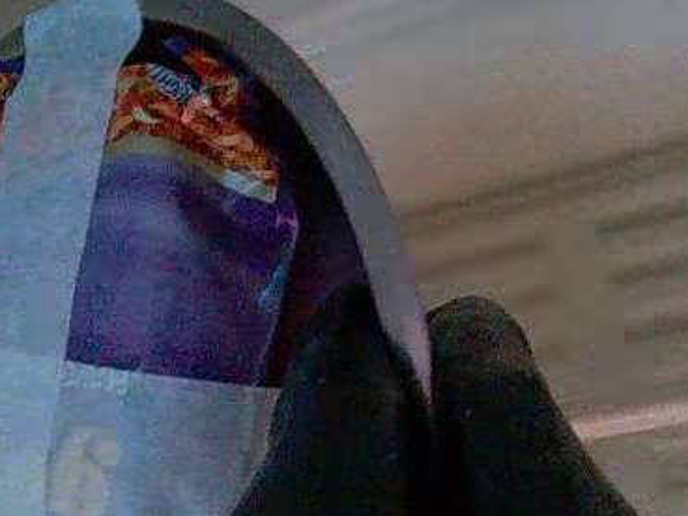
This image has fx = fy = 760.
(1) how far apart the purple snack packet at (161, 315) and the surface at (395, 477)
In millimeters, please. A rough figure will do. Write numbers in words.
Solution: fifty-two millimetres
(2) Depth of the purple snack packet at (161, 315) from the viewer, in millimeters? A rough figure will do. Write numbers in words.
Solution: one hundred five millimetres
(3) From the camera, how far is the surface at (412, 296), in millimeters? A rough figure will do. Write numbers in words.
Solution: eighty-four millimetres
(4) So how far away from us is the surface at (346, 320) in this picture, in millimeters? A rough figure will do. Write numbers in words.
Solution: eighty-five millimetres
